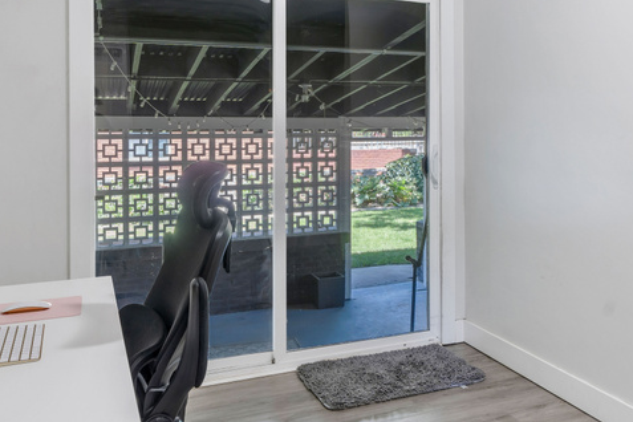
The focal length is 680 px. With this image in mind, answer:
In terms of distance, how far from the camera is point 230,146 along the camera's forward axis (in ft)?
11.6

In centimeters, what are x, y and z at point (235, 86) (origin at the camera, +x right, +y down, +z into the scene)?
(-40, -64, 349)

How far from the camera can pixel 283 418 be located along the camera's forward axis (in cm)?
309

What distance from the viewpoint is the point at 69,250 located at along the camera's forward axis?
3.27 meters

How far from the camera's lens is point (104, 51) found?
3.27 m

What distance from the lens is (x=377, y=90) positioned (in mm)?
3737

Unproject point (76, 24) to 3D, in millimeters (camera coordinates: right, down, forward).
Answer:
(-1064, -852, 3167)

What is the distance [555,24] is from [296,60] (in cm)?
136

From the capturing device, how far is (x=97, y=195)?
3.32 metres

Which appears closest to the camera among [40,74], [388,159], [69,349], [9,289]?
[69,349]

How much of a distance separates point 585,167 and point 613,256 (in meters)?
0.41

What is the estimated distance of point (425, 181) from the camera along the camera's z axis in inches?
152

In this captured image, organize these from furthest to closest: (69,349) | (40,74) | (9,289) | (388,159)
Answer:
(388,159) > (40,74) > (9,289) > (69,349)

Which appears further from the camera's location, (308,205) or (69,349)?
(308,205)

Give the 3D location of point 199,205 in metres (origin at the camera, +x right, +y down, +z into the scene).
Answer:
(-0.32, -0.02, 1.99)

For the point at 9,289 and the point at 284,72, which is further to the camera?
the point at 284,72

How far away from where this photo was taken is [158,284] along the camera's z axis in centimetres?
231

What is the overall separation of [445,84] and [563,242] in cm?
122

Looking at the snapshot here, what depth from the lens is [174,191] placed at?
3365mm

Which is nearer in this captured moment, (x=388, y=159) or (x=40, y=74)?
(x=40, y=74)

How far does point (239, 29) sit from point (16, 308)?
1857mm

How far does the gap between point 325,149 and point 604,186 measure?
152 cm

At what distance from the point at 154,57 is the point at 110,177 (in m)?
0.60
